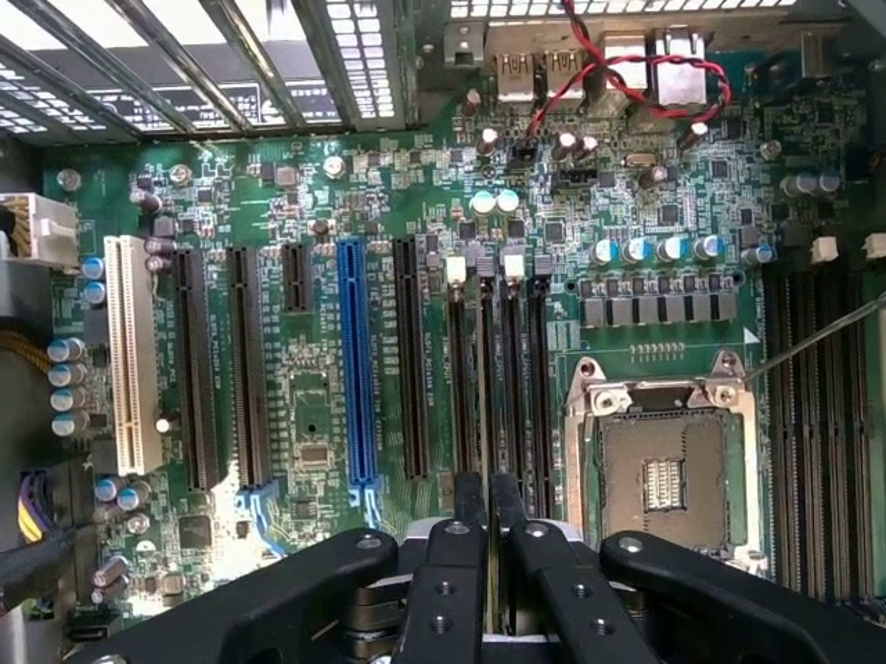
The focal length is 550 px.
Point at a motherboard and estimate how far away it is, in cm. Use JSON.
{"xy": [327, 325], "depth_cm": 21.2}
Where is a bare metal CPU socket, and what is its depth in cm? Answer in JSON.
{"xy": [662, 457], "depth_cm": 21.4}
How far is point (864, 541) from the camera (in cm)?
21.6
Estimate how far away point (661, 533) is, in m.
0.21
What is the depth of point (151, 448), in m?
0.20
